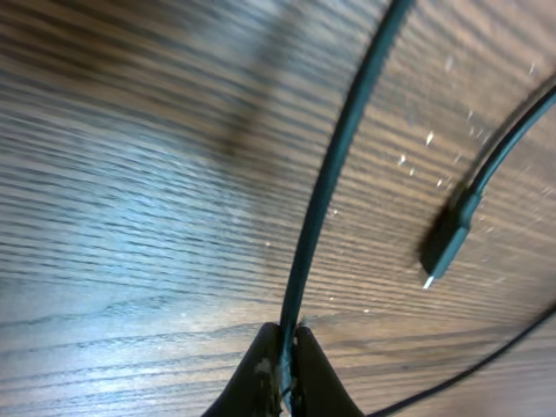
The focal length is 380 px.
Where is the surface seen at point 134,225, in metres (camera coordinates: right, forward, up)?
(-0.041, 0.110, -0.005)

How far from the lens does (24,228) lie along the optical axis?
0.336ft

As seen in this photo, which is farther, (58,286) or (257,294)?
(257,294)

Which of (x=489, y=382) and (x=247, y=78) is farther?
(x=489, y=382)

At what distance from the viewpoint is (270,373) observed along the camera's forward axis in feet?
0.220

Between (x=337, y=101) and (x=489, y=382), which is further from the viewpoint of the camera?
(x=489, y=382)

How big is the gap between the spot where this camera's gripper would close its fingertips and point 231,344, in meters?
0.064

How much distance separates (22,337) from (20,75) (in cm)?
8.7

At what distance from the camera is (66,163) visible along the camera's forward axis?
95 mm

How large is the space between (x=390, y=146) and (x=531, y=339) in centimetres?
18.6

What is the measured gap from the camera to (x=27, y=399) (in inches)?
5.58

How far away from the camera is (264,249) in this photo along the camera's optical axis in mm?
127

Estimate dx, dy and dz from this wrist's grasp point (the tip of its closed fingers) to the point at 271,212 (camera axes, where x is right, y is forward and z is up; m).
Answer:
(-0.004, 0.024, 0.033)

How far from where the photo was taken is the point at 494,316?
192 millimetres

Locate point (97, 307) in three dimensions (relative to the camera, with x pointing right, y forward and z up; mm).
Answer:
(-59, 124, -32)

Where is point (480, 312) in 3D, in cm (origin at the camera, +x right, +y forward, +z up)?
(10.2, 18.5, -5.2)

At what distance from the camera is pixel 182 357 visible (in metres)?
0.149

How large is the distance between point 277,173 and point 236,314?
0.062 metres

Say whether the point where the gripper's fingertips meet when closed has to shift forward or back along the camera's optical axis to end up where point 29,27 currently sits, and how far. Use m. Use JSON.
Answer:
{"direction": "back", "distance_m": 0.018}

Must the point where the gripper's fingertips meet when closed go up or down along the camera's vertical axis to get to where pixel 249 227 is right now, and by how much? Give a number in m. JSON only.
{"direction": "up", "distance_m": 0.028}

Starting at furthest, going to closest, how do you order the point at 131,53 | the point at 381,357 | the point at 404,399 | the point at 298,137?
the point at 404,399, the point at 381,357, the point at 298,137, the point at 131,53

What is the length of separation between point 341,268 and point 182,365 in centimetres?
7.5

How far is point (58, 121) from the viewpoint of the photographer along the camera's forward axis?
89 millimetres

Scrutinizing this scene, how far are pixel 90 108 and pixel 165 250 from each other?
47mm

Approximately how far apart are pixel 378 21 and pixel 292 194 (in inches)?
2.08

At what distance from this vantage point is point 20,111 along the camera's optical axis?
0.086 m

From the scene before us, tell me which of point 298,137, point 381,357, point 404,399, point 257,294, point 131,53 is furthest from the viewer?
point 404,399
